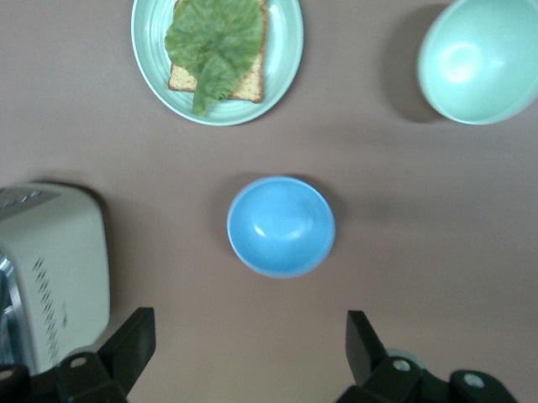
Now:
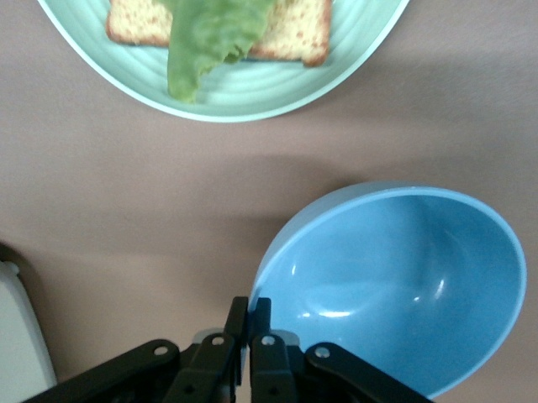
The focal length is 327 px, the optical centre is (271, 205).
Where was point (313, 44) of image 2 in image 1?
[255, 94]
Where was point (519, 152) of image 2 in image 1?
[354, 145]
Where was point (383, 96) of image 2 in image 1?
[289, 117]
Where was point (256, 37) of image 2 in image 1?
[230, 90]
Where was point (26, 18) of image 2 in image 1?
[129, 77]
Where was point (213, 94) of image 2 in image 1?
[211, 113]
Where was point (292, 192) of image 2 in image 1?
[248, 162]
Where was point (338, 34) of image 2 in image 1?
[266, 91]
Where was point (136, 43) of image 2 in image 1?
[180, 90]
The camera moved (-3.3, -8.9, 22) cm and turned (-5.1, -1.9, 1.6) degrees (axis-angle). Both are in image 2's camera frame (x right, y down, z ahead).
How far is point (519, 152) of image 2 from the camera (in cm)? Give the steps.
Same point in image 1: (354, 145)
Lens distortion: small
Corrected for the turn = (354, 145) rotated by (5.1, 1.9, -1.6) degrees = (365, 111)
Shift in x = 365 − 519 = -154 px
Pixels from centre = 365 − 271 = 94 px
Depth = (focal length × move right − pixels from centre × move ahead) / shift = (327 × (-3.3) − 94 × 22) / (-154) = (-1079.1 − 2068) / (-154) = -3147.1 / (-154) = 20.4 cm
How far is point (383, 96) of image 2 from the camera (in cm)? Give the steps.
Same point in image 1: (289, 117)
Lens distortion: small
Corrected for the turn = (289, 117) rotated by (5.1, 1.9, -1.6) degrees = (298, 84)
Shift in x = 298 − 383 = -85 px
Pixels from centre = 298 − 271 = 27 px
Depth = (focal length × move right − pixels from centre × move ahead) / shift = (327 × (-3.3) − 27 × 22) / (-85) = (-1079.1 − 594) / (-85) = -1673.1 / (-85) = 19.7 cm
